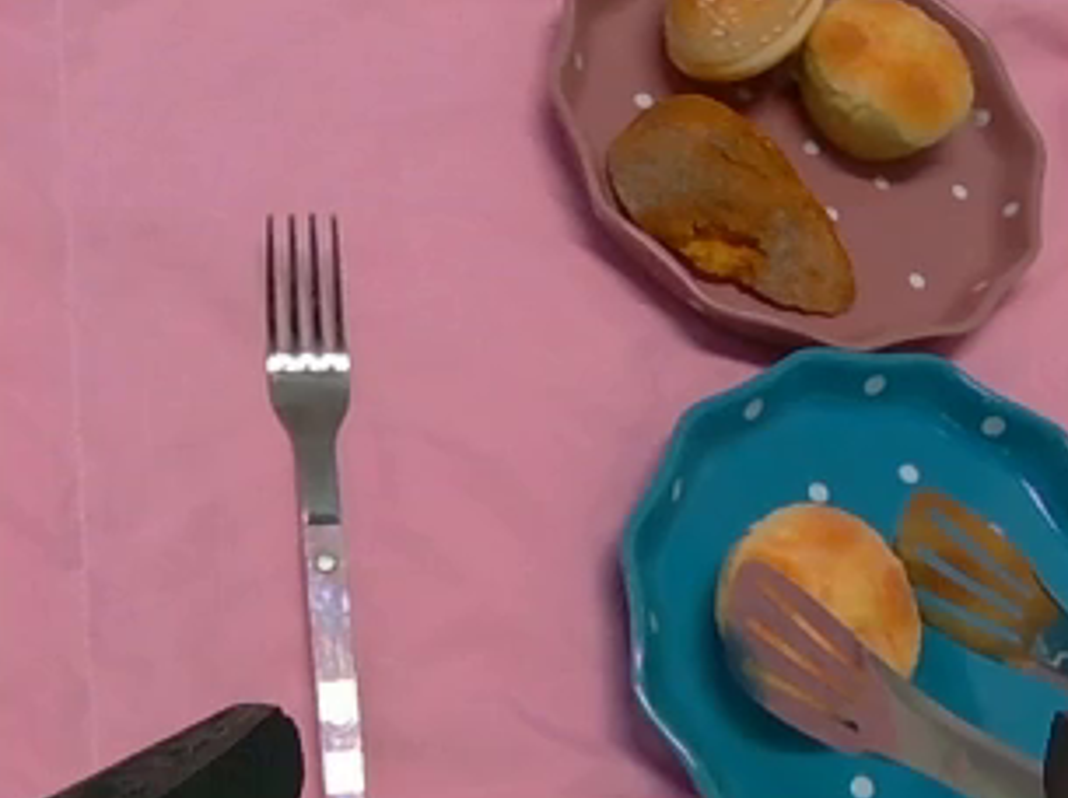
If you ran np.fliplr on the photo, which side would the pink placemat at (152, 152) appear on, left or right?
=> right
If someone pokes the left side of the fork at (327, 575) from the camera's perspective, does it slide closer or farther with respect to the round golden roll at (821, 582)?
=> closer
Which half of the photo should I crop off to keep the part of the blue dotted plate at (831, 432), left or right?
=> left
